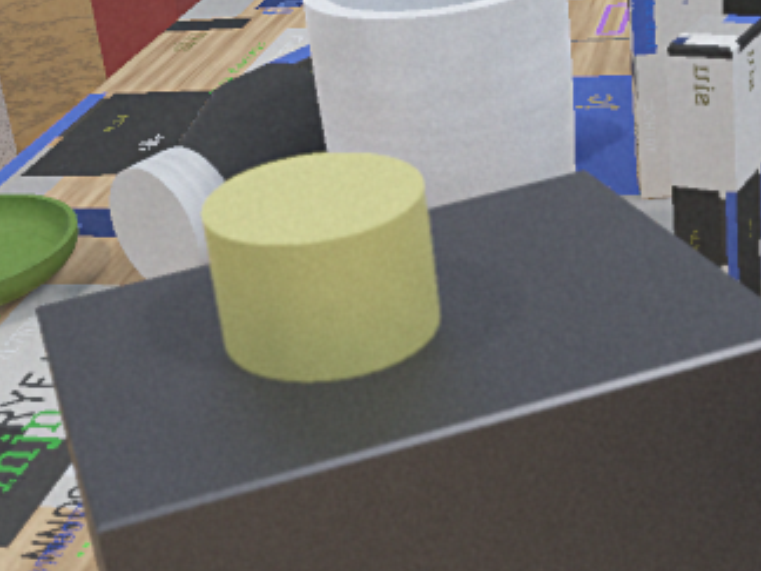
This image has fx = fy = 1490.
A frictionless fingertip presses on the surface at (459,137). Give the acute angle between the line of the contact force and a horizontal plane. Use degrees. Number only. 2
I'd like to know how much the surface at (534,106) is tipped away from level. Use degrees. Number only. 89
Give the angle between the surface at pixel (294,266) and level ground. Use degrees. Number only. 90
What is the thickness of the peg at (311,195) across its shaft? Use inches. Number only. 1
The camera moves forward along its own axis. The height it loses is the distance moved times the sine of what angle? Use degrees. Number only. 27
